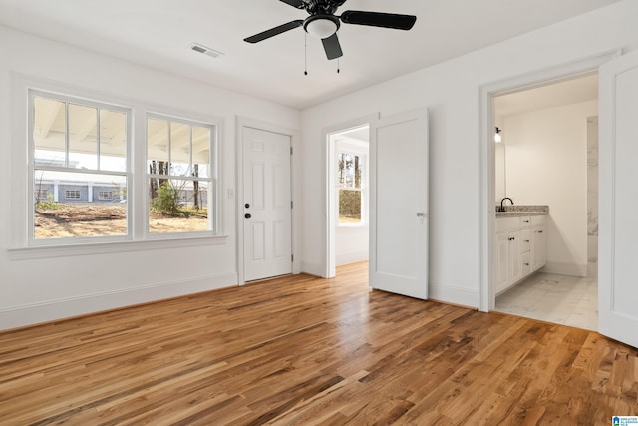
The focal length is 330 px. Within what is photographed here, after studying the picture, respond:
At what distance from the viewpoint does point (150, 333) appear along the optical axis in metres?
2.77

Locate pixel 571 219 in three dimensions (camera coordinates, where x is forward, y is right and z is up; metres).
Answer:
(5.01, 3.86, -0.11)

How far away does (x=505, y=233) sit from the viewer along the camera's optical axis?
367 cm

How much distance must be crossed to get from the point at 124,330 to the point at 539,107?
6.20 metres

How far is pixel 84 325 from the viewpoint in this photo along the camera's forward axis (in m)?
2.97

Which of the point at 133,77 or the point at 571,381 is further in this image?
the point at 133,77

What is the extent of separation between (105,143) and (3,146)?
802 millimetres

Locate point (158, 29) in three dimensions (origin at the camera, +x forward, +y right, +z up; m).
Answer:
(2.89, -1.42, 1.61)

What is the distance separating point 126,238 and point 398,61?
11.6 ft

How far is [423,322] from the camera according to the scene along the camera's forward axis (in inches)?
117

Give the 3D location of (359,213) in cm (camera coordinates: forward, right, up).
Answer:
(655, 81, 0)

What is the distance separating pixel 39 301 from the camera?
3.01 meters

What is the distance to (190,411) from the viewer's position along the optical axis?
1686 mm

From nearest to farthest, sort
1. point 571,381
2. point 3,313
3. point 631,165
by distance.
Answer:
point 571,381, point 631,165, point 3,313

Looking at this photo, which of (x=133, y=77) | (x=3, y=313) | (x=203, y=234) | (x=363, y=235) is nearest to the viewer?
(x=3, y=313)

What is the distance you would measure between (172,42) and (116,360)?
2.77 m

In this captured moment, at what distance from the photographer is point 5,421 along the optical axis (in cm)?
161

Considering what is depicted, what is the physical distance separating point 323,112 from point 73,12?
10.00 feet

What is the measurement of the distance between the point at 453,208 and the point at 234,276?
287 cm

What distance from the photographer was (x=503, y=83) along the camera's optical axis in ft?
10.3

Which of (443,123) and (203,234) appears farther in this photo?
(203,234)

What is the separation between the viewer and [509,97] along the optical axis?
15.3ft

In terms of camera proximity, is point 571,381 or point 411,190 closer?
point 571,381
